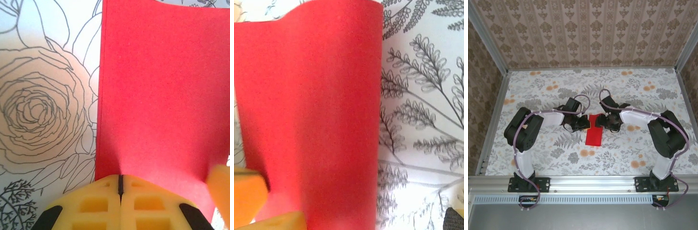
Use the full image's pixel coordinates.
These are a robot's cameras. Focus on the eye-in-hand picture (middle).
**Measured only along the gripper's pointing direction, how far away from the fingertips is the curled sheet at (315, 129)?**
About 17 millimetres.

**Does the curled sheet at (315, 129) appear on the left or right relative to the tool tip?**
Left.

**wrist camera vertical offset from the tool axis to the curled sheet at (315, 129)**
Up by 34 millimetres.

